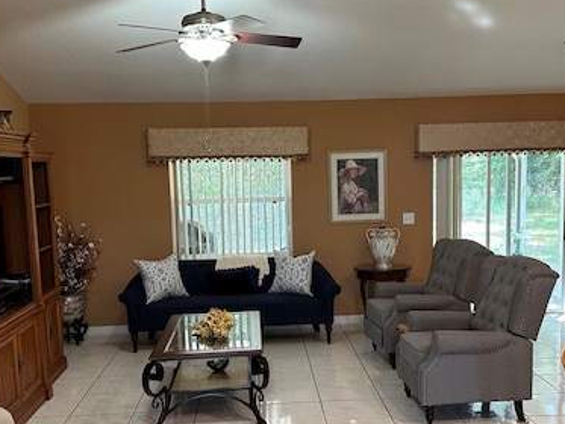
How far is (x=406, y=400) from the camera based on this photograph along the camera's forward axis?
455cm

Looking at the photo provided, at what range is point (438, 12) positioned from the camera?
5.04 meters

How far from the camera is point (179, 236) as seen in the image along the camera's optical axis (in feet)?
22.7

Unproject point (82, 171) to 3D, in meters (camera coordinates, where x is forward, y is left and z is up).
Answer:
(6.80, 2.08, 0.41)

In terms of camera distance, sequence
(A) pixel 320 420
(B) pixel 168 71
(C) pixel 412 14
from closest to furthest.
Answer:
(A) pixel 320 420 < (C) pixel 412 14 < (B) pixel 168 71

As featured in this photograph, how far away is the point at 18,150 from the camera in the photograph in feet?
15.3

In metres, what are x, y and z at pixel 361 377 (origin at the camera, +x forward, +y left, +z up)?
(5.11, -0.63, -1.34)

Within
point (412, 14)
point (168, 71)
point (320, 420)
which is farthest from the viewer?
point (168, 71)

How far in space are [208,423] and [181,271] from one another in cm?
248

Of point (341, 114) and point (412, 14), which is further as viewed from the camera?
point (341, 114)

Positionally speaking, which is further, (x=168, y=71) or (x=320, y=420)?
(x=168, y=71)

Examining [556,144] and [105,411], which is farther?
[556,144]

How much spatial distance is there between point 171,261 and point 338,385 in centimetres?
232

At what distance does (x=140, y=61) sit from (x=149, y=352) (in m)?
2.70

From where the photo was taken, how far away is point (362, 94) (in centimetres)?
679

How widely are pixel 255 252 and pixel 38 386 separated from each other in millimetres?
2853

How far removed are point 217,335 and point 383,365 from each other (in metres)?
1.71

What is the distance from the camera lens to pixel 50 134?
675 cm

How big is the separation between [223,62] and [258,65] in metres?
0.32

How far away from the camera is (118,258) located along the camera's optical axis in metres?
6.85

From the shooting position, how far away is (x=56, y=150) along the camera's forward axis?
6.78 meters

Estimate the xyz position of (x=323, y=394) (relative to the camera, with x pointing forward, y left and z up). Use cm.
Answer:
(473, -31, -136)

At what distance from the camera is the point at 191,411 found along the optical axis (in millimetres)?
4494
